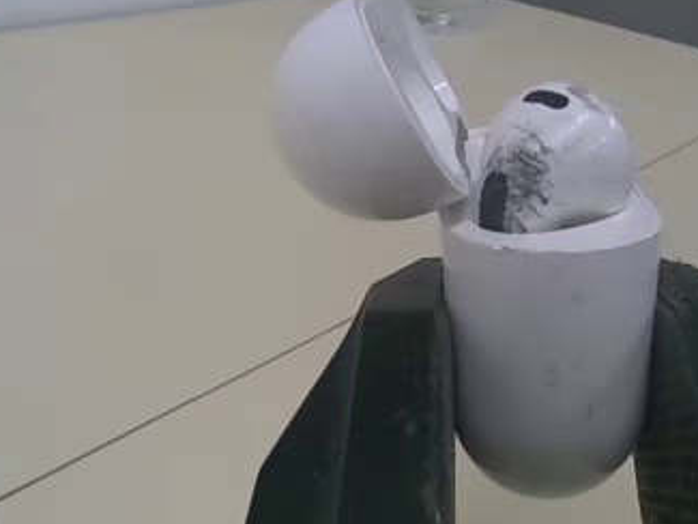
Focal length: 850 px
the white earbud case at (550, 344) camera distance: 7.2 cm
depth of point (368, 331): 7.4 cm
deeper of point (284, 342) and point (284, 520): point (284, 342)
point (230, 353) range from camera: 27.9 cm
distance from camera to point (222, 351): 28.0 cm
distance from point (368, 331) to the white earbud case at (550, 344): 1.6 cm
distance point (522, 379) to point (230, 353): 21.2 cm
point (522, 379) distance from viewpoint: 7.4 cm
